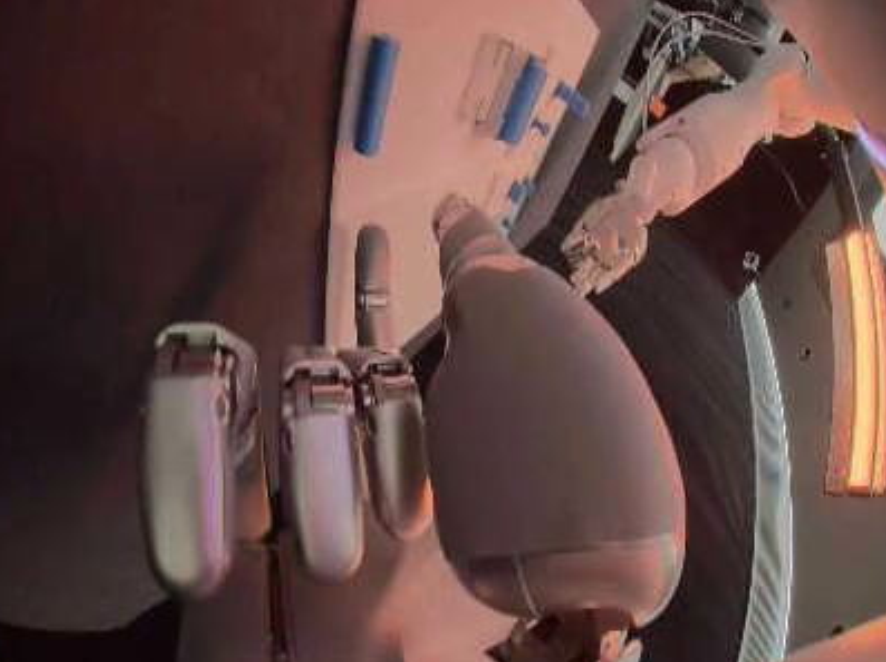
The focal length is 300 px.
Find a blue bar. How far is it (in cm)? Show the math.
Position in the image: (376, 92)
Endpoints: (364, 154), (386, 36)
Span in the image = sqrt((386 - 364)^2 + (154 - 36)^2) = 120 px
Real span: about 4.8 cm
Distance from the camera = focal length * real span / span in the image = 300 * 4.8 / 120 = 12.0 cm
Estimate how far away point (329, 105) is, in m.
0.131
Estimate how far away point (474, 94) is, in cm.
20.1
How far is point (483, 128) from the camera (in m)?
0.224
